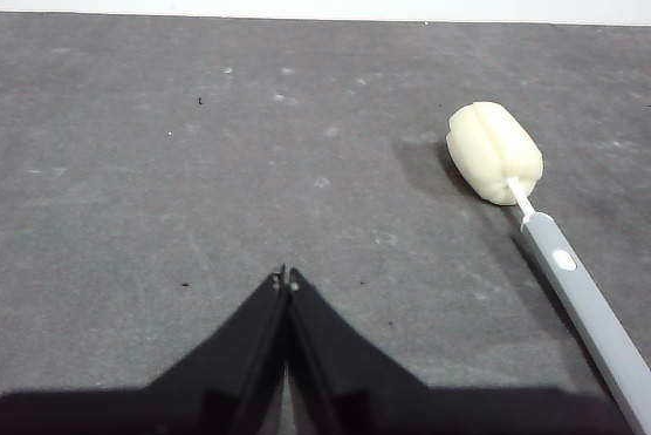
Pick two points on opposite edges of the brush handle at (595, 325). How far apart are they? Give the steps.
Real span: about 1.9 cm
Opposite edges: (581, 334), (614, 315)
Apparent span = sqrt((614 - 581)^2 + (334 - 315)^2) = 38 px
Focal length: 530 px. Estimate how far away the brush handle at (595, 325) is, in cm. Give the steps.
Distance = focal length * real span / apparent span = 530 * 1.9 / 38 = 26.5 cm
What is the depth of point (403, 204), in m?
0.377
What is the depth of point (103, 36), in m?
0.632
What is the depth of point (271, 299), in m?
0.111
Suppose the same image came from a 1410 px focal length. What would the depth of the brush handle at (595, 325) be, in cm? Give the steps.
Distance = focal length * real span / apparent span = 1410 * 1.9 / 38 = 70.5 cm
